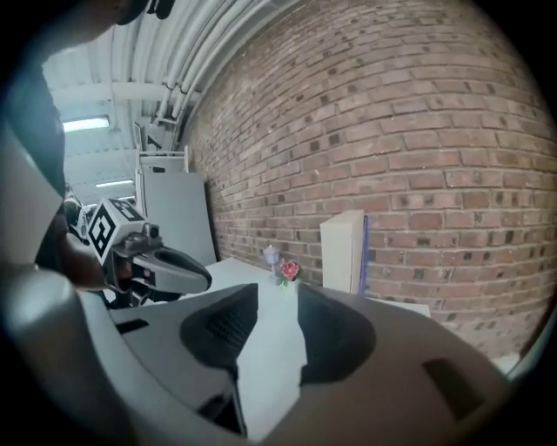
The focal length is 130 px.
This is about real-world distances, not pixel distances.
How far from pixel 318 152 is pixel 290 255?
0.472 metres

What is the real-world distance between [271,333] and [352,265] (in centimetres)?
33.5

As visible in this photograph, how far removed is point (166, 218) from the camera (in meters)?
0.825

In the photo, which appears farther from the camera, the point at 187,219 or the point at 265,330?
the point at 187,219

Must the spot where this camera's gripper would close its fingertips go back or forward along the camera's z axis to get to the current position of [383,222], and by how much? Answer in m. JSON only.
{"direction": "forward", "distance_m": 0.244}

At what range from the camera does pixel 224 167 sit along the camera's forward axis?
89.5 centimetres

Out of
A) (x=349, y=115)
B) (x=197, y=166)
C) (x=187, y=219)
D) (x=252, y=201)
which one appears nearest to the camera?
(x=349, y=115)

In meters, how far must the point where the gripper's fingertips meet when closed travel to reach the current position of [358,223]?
0.233

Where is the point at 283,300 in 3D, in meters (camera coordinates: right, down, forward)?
(0.022, 0.322, 0.484)

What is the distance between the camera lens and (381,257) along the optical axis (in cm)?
36.6

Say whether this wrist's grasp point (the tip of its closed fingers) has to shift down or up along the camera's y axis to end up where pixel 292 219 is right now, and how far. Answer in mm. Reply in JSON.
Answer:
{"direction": "up", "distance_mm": 63}

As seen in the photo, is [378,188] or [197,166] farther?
[197,166]

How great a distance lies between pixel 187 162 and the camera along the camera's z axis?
4.296 feet

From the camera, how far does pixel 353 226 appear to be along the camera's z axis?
21.3 cm

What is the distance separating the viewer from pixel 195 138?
1.280 metres

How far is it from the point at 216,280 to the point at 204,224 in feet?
1.831

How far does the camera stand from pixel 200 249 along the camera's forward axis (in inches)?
40.63

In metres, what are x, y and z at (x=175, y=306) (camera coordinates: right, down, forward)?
(-0.050, 0.041, 0.048)

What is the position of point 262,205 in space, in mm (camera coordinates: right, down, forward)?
(-84, -87, 700)

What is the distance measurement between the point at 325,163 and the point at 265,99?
508mm

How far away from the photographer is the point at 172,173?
0.845 m

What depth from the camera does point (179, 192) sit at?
2.951ft

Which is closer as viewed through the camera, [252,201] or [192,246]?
[252,201]

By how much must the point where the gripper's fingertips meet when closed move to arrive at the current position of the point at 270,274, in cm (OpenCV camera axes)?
(-3.6, 24.8, 60.0)

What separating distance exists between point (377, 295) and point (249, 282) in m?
0.589

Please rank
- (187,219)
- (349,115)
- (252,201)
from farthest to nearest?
(187,219) > (252,201) > (349,115)

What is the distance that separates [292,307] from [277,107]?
874 millimetres
